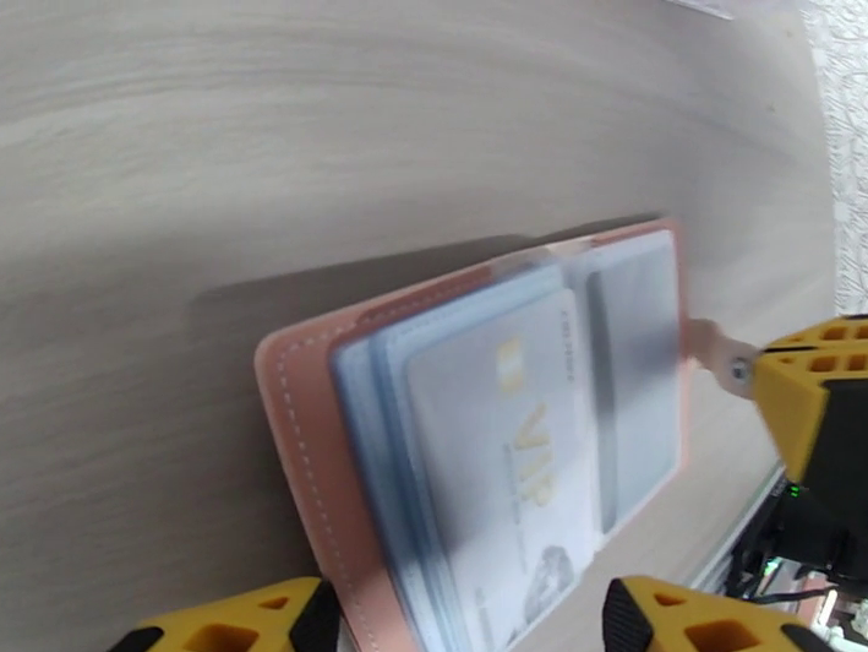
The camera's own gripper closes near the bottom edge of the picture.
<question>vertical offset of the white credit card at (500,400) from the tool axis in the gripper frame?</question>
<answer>0.027 m up.</answer>
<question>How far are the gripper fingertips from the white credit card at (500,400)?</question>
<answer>0.046 m.</answer>
